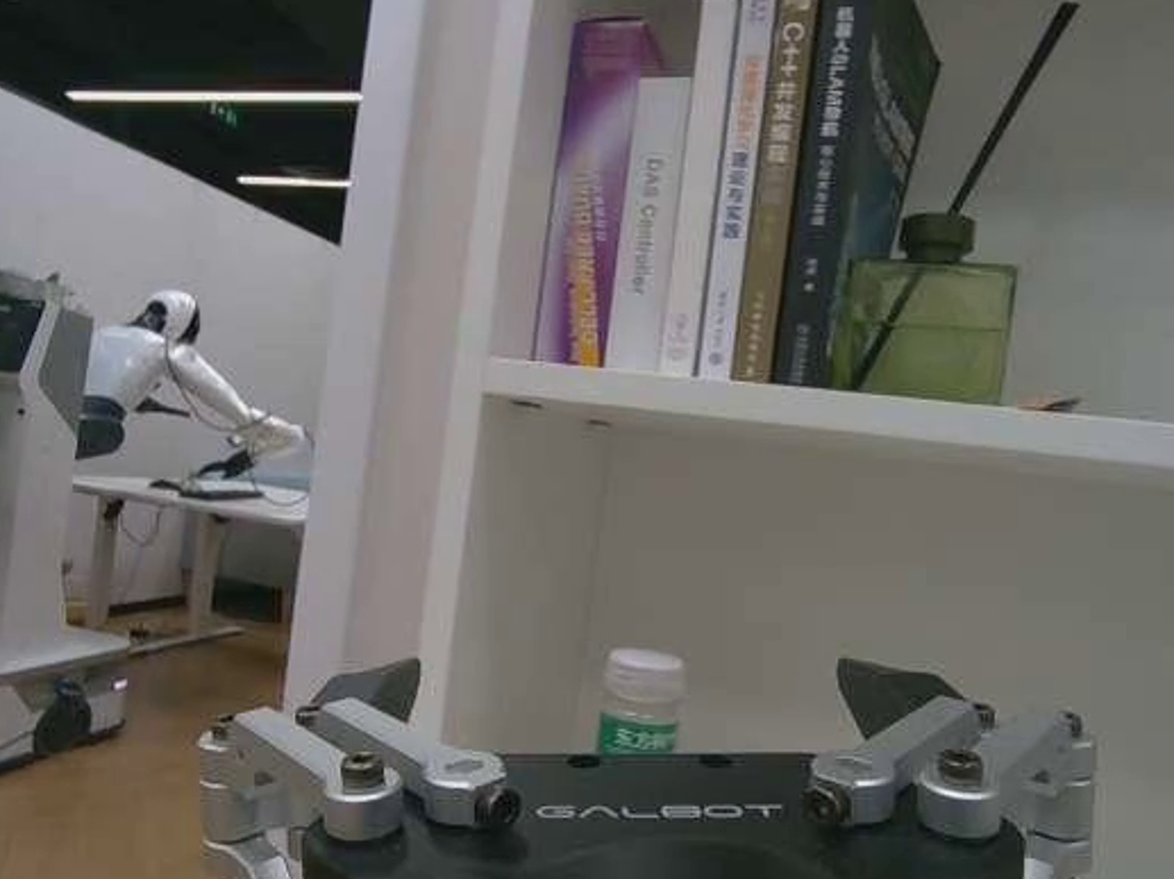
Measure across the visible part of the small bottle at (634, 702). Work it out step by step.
Real size ~ 3.9 cm
Edges: (604, 699), (681, 707)
Size in pixels = sqrt((681 - 604)**2 + (707 - 699)**2) = 77 px
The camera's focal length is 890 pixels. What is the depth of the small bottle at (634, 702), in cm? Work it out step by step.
Depth = focal length * real size / size in pixels = 890 * 3.9 / 77 = 45.1 cm
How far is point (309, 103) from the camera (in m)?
6.04
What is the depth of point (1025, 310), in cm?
58.7
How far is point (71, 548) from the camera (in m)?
3.52
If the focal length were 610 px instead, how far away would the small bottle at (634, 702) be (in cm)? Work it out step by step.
Depth = focal length * real size / size in pixels = 610 * 3.9 / 77 = 30.9 cm
